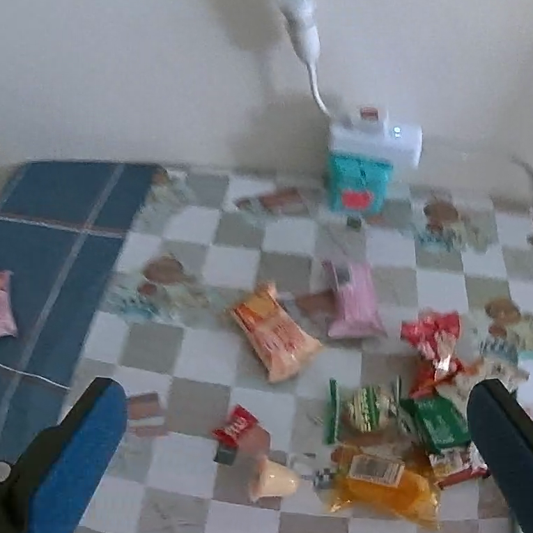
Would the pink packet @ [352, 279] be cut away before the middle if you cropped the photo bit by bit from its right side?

yes

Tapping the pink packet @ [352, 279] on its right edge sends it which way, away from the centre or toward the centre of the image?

toward the centre

